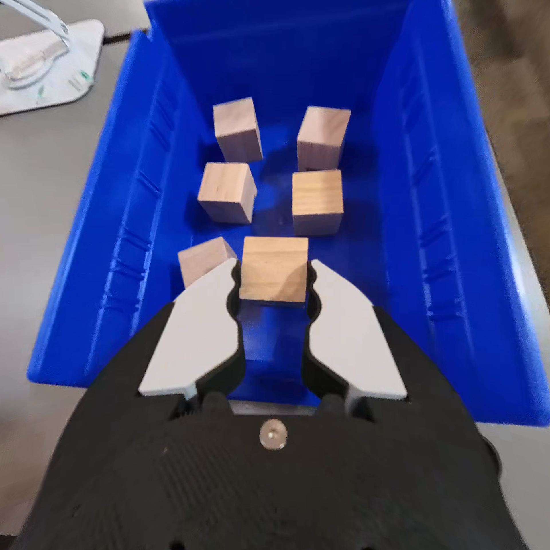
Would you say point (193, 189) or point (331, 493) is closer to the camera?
point (331, 493)

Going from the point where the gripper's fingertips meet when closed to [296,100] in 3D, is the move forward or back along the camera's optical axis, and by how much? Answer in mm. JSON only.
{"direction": "forward", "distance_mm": 98}

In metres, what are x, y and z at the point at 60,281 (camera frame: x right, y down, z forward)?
(-0.113, 0.003, 0.122)

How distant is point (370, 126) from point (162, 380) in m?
0.286

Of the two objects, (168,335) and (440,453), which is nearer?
(440,453)

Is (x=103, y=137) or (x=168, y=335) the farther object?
(x=103, y=137)

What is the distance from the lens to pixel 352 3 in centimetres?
17.7

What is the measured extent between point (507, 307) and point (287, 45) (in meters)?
0.255

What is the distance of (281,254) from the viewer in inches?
5.43

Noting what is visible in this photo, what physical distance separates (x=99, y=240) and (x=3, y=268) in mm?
231

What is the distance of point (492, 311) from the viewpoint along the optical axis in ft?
0.320

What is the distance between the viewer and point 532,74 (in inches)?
40.31

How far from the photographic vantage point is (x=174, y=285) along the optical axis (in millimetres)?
203

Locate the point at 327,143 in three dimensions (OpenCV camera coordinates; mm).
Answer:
(45, -111, 195)

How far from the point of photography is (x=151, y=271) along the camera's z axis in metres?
0.176

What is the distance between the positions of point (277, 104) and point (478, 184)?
221mm

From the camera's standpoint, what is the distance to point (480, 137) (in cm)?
10.9

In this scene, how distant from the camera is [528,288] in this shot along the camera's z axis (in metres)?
0.181

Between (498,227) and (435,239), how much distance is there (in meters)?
0.038

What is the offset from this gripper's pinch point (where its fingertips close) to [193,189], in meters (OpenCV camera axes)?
(-0.083, -0.081, 0.090)

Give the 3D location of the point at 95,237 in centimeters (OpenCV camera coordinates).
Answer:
(-10.8, -2.3, 13.8)

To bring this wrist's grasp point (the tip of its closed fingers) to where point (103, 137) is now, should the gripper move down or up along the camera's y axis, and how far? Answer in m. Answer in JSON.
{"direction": "up", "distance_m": 0.081}

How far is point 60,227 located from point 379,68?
372 mm

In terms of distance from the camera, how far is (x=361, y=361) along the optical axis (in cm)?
7.2

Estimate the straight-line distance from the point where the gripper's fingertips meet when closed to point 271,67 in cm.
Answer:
20.3

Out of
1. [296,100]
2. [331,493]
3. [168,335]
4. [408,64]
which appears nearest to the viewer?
[331,493]

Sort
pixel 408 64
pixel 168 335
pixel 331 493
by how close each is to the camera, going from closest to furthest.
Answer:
pixel 331 493, pixel 168 335, pixel 408 64
